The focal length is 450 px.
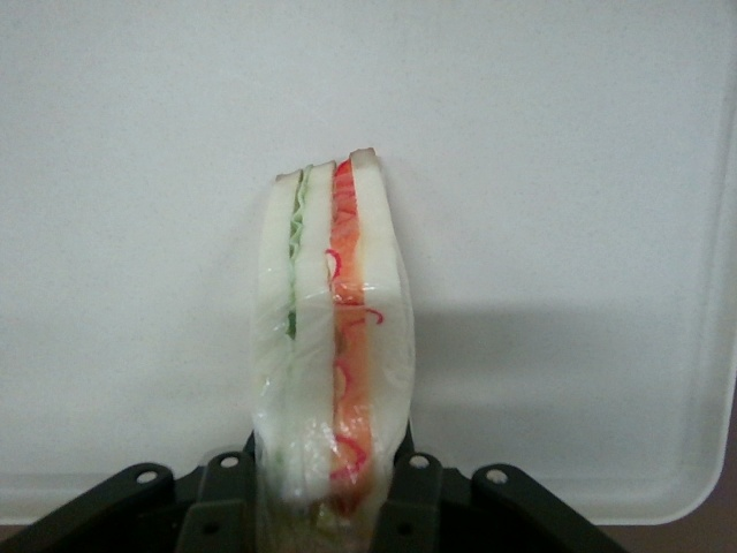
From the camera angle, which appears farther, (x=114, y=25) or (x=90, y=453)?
(x=90, y=453)

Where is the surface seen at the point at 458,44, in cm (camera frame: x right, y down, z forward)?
(3.9, -10.6, 19.8)

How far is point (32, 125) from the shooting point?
19.1 centimetres

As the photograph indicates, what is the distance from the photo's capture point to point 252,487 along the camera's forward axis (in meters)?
0.112

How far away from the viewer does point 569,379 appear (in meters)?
0.221

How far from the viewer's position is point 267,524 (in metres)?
0.121

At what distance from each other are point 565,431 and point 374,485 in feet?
0.474

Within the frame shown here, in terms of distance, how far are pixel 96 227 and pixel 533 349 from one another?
8.30 inches

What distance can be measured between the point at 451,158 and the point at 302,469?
0.147m

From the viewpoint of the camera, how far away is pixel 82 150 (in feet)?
0.634

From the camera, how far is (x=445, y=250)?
20.9cm

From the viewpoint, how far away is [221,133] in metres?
0.196

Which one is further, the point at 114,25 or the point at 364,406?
the point at 114,25

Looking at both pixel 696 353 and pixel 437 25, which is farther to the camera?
pixel 696 353

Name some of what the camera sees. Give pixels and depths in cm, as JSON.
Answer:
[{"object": "sandwich", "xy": [333, 333], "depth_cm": 12.9}]

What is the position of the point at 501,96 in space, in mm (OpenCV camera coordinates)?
(59, -85, 202)

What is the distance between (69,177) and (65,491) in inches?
5.75

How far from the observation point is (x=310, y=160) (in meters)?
0.200
